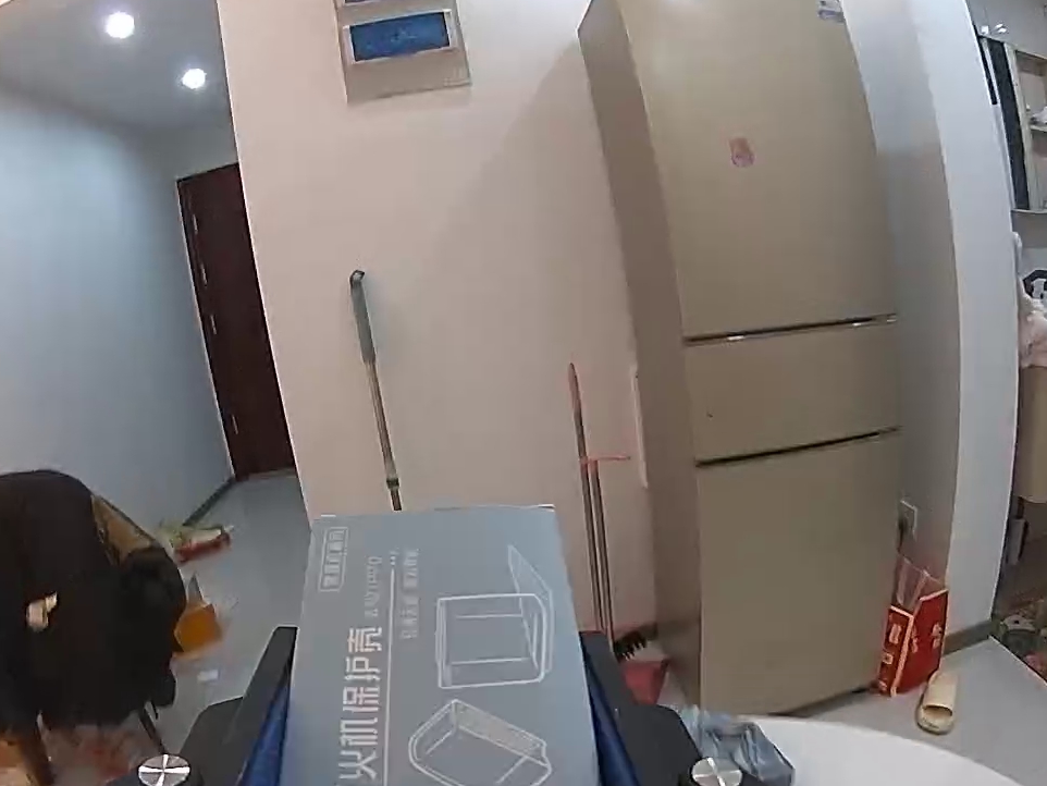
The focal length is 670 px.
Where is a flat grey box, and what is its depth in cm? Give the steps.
Pixel: (441, 695)
Opposite edges: (291, 693), (586, 687)
Size in pixels = √((586 − 291)² + (693 − 687)²) = 295 px
Actual size ≈ 4.4 cm
Depth = focal length × actual size / size in pixels = 670 × 4.4 / 295 = 10.0 cm
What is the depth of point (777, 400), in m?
1.20
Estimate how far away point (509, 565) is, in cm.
11.1
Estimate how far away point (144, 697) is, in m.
1.53
